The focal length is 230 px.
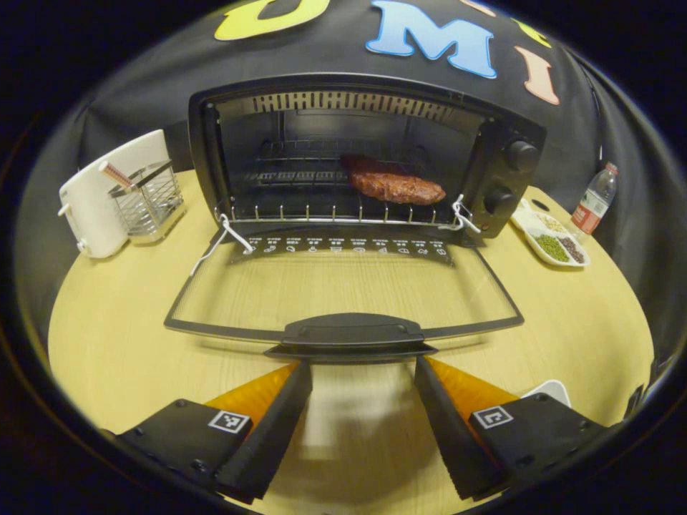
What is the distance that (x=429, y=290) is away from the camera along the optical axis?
203mm

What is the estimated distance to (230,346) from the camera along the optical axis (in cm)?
15.6

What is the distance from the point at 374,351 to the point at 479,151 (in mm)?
216

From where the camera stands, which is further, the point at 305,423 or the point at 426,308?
the point at 426,308

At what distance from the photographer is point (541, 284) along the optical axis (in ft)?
0.681

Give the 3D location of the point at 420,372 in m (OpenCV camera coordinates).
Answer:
(0.049, 0.084, 0.125)

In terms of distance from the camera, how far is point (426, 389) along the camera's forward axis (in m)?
0.107

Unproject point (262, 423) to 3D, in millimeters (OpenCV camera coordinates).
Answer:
(-35, 78, 67)

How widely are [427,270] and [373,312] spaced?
3.15 inches

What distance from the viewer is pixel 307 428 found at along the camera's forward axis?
0.109m

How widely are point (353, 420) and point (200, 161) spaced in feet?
0.898

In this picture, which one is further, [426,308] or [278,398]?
[426,308]

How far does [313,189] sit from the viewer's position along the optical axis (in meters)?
0.282

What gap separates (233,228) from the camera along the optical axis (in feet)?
0.728

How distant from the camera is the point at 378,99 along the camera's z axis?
0.465 ft

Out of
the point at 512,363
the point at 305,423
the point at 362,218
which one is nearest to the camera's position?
the point at 305,423

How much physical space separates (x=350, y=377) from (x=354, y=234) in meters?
0.161

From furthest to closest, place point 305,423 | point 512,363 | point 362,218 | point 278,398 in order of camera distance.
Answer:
1. point 362,218
2. point 512,363
3. point 305,423
4. point 278,398

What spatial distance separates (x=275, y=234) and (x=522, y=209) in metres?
0.411

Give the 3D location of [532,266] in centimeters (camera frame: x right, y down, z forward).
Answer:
(25.5, 1.2, 23.1)

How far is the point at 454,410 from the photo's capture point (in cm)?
7.0

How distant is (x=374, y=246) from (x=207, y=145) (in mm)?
211

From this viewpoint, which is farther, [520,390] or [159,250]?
[159,250]
